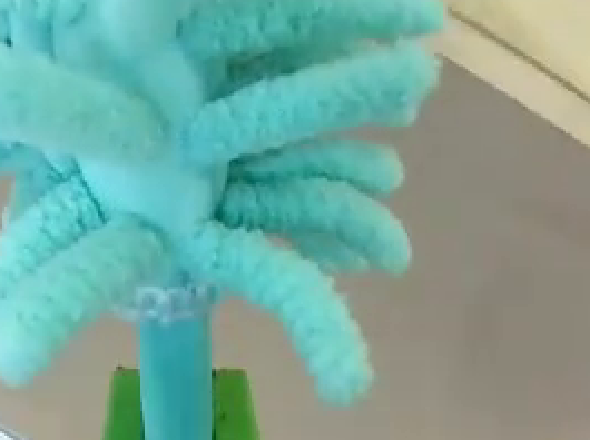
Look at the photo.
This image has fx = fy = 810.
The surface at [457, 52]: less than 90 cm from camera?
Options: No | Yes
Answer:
Yes
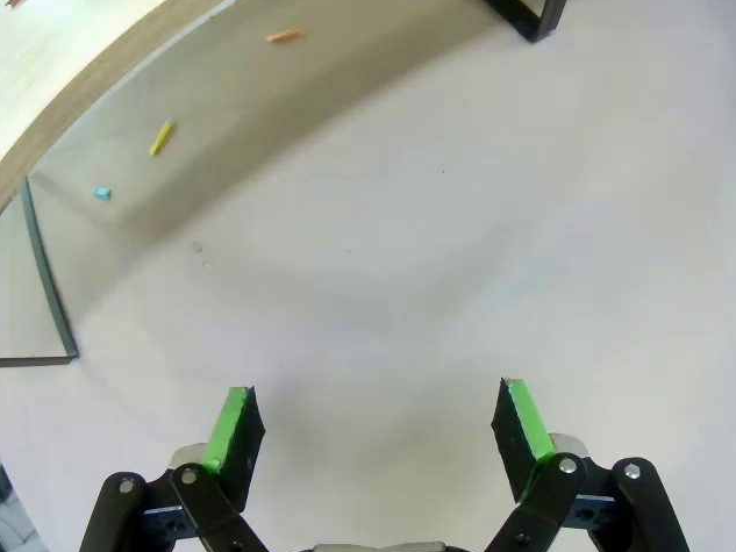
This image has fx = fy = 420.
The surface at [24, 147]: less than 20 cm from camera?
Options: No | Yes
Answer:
Yes
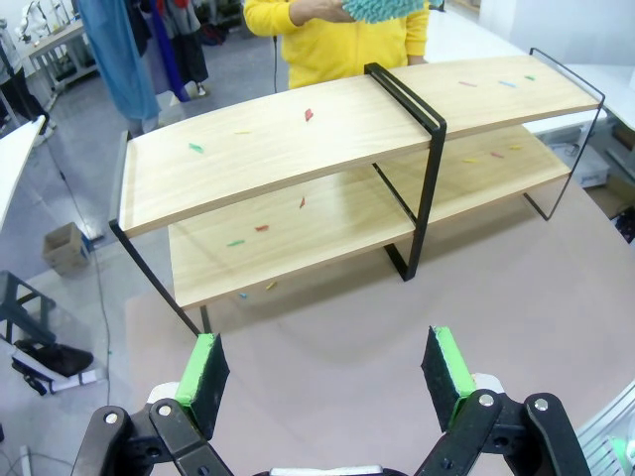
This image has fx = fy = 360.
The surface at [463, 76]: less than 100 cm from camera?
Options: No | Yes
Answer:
Yes
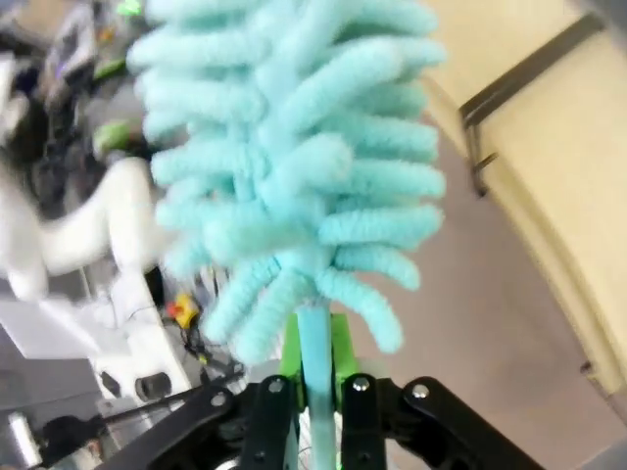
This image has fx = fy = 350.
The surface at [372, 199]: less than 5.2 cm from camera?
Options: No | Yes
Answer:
No
